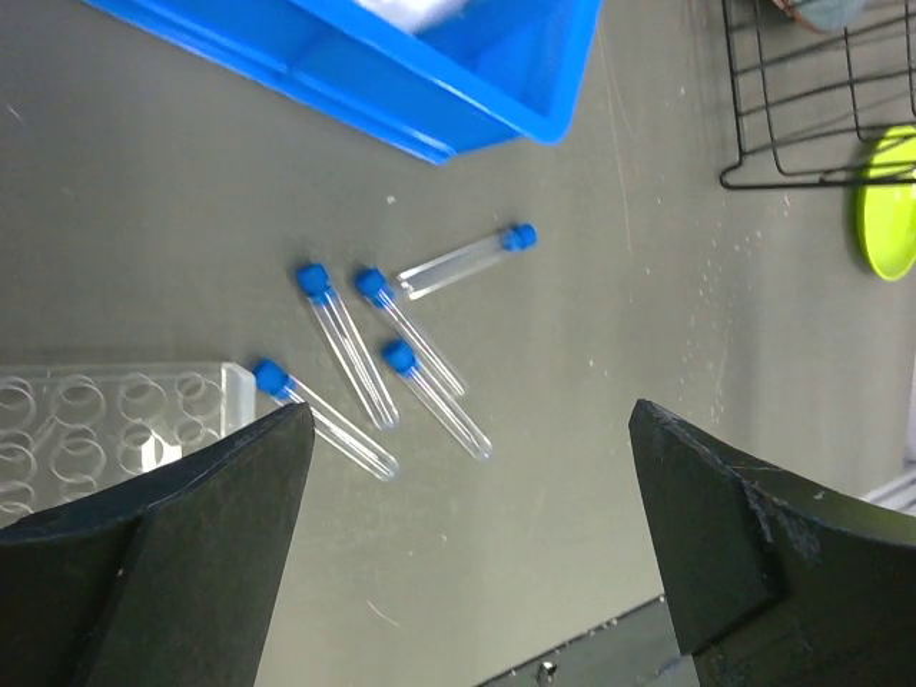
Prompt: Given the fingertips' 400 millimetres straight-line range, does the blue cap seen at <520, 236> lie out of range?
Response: No

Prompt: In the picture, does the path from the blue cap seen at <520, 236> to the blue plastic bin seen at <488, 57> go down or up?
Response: Up

